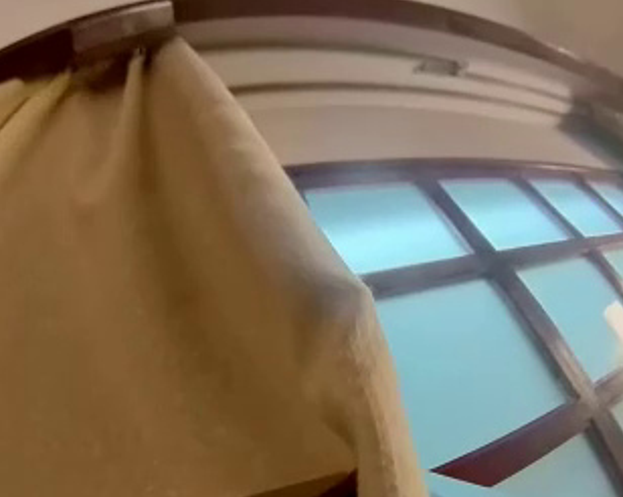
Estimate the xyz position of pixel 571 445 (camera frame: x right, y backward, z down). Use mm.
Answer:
(289, -215, 214)

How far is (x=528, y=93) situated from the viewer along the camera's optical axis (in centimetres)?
95.9

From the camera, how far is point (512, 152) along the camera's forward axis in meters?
0.767

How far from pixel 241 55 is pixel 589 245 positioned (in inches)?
37.01

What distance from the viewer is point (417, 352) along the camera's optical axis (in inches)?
12.66

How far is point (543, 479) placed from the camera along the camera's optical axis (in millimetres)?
195

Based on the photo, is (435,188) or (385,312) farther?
(435,188)

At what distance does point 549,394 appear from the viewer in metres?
0.266

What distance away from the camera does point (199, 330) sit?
149mm

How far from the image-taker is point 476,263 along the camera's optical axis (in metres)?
0.431

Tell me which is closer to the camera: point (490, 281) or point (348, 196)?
point (490, 281)

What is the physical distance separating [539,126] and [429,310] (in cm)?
115.2

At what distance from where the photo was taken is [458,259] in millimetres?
438

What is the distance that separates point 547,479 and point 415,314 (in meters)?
0.252

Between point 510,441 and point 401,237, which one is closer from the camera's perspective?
point 510,441

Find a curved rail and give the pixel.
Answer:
(342, 11)

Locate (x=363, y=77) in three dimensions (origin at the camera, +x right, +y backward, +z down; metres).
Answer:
(0.133, -0.869, -0.508)

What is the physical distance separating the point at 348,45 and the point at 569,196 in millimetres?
716
